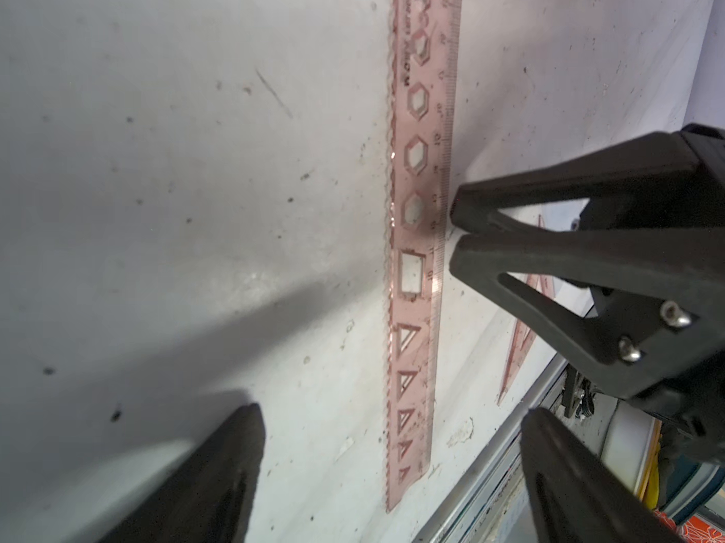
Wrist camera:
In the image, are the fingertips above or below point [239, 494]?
Above.
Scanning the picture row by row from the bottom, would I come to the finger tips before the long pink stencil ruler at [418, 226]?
Yes.
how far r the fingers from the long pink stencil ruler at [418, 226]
6.3 cm.
